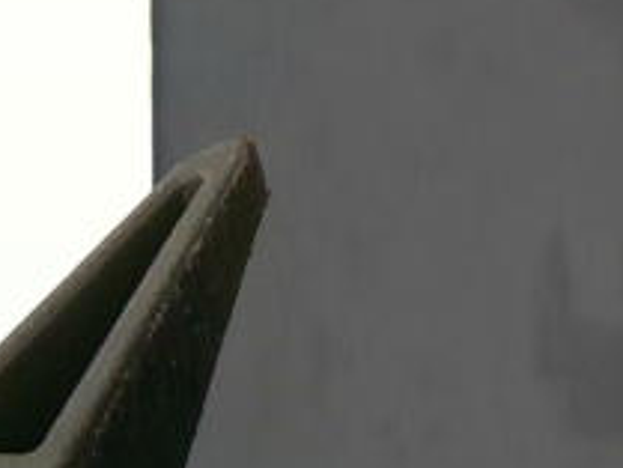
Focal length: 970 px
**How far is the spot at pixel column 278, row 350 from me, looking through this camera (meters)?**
0.45

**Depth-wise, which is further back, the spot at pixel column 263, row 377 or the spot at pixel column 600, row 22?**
spot at pixel column 263, row 377

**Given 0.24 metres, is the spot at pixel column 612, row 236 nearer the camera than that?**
nope

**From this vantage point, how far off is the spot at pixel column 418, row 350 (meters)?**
0.43

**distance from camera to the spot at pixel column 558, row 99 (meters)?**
0.40

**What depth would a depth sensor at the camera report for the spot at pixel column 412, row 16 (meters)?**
0.42

